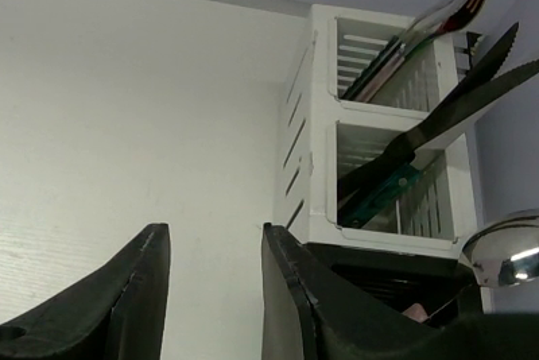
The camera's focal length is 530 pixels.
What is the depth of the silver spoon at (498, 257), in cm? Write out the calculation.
Actual size ≈ 3.4 cm
Edges: (487, 226), (508, 286)
Size in pixels = √((508 − 487)² + (286 − 226)²) = 64 px
Depth = focal length × actual size / size in pixels = 530 × 3.4 / 64 = 28.2 cm
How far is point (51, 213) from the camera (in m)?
0.439
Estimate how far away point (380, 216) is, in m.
0.432
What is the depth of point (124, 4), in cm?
54.5
